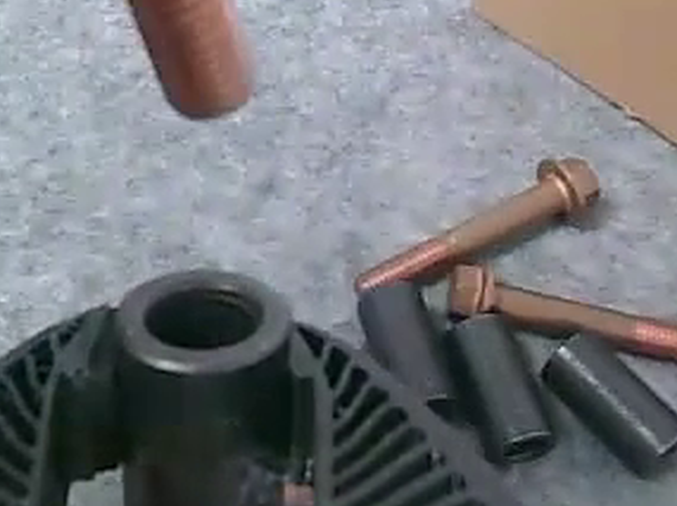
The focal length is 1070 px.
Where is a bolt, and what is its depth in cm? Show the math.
Position in the image: (566, 188)
Endpoints: (364, 271), (594, 175)
Size in the image = sqrt((594 - 364)**2 + (271 - 175)**2) = 249 px
Actual size ~ 7.0 cm
Depth = focal length * actual size / size in the image = 1070 * 7.0 / 249 = 30.1 cm
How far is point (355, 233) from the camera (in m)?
0.309
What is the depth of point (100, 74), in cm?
34.8
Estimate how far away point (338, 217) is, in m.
0.312
